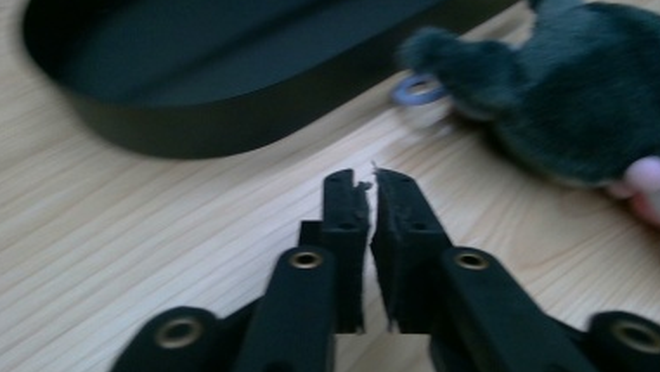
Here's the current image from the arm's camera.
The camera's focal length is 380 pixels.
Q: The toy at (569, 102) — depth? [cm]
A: 11.4 centimetres
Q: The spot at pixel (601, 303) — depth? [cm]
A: 11.8 centimetres
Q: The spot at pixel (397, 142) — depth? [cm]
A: 15.5 centimetres
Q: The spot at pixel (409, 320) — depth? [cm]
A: 7.9 centimetres
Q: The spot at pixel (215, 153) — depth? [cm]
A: 15.0 centimetres
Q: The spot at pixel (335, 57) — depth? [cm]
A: 14.6 centimetres
